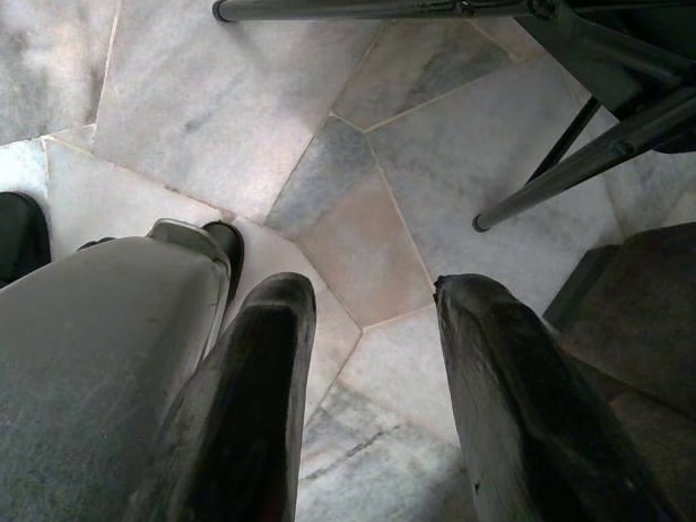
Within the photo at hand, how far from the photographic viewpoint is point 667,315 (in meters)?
0.489

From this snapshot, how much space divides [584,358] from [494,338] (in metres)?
0.584

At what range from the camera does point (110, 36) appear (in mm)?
575

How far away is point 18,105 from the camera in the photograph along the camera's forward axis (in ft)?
1.881

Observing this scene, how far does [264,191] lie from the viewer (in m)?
0.621

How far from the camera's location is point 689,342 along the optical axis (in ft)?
1.477

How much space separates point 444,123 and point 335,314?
311 mm

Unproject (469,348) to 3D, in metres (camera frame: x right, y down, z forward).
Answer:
(0.020, 0.015, 0.076)

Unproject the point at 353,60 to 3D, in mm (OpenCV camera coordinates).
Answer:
(6, -273, 617)

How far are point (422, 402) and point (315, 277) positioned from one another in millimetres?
247

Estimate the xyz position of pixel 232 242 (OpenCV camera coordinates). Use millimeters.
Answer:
(-152, -24, 599)

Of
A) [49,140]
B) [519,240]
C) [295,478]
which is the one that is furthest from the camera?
[519,240]

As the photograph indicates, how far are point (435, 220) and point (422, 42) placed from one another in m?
0.246

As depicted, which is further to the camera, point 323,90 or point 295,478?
point 323,90

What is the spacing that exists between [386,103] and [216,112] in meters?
0.230

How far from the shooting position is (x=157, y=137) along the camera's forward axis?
1.955ft

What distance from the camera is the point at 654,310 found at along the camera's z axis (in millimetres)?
508

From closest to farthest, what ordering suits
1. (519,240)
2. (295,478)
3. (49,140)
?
(295,478), (49,140), (519,240)

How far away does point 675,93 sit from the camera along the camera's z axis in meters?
0.233

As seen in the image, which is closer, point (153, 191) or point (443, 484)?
point (153, 191)

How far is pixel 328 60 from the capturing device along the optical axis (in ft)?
2.008

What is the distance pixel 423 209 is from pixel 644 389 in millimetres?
339
